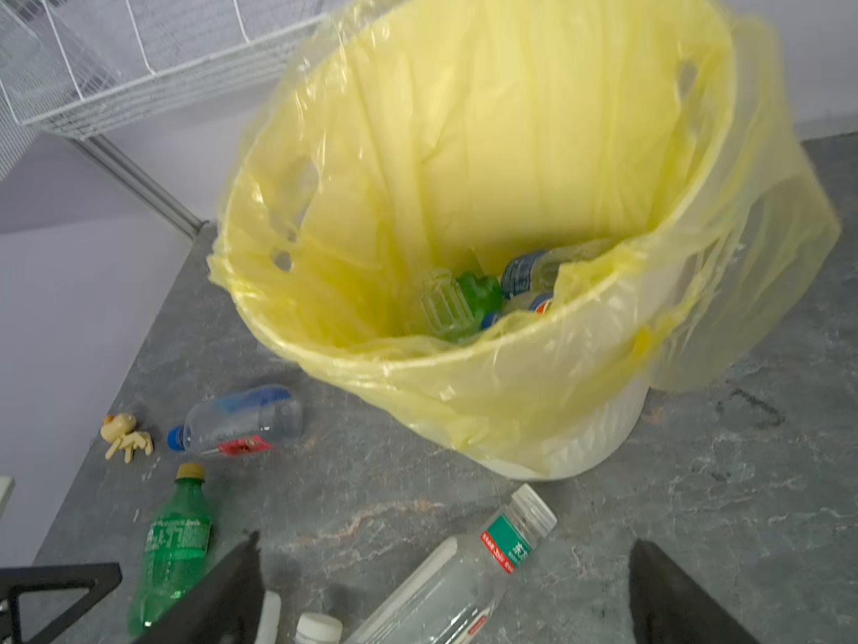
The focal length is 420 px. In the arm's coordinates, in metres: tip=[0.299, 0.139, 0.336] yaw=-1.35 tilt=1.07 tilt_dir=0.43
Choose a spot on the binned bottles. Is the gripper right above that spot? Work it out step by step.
Binned bottles: pixel (477, 294)
Spot straight below the gripper: (580, 596)
Error right in the picture ≈ -0.051 m
Error up in the picture ≈ 0.247 m
Picture right, in the arm's axes = (cos(yaw), sin(yaw)) = (cos(-1.35), sin(-1.35)) = (0.219, -0.976)
Picture up, in the arm's axes = (-sin(yaw), cos(yaw)) = (0.976, 0.219)
Move = error right × picture right + error up × picture up = -0.051 × (0.219, -0.976) + 0.247 × (0.976, 0.219) = (0.230, 0.104) m
Goal = tip + move = (0.299, 0.139) + (0.230, 0.104) = (0.529, 0.243) m
Distance to move = √(0.230² + 0.104²) = 0.252 m
Lined up (within 0.02 m)? 0.252 ≥ 0.02, so no
